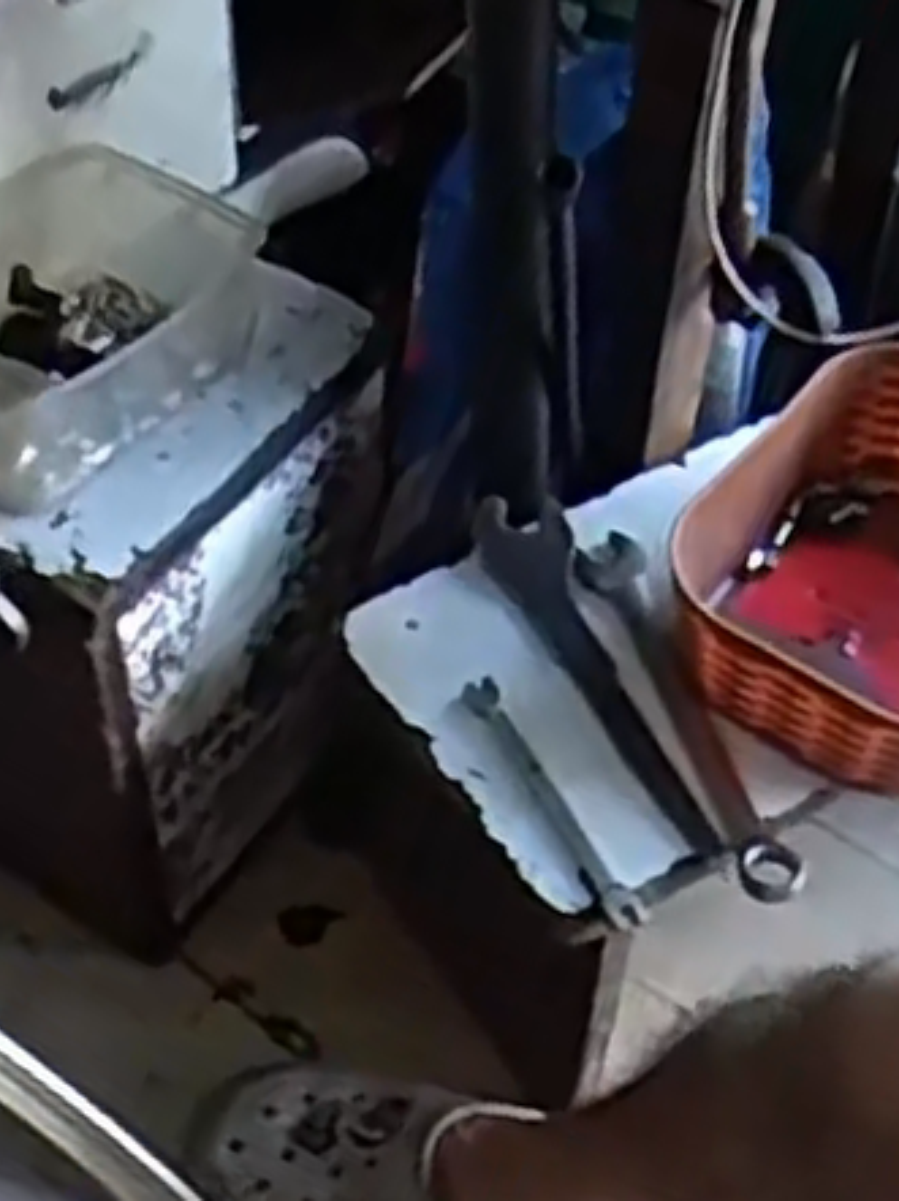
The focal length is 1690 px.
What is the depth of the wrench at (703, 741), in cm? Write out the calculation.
Edges: (598, 542), (788, 900)
True span parallel to the image plane ≈ 17.8 cm
Span in pixels = √((788 - 598)² + (900 - 542)²) = 405 px
Distance = focal length · true span / span in pixels = 1690 · 17.8 / 405 = 74.3 cm
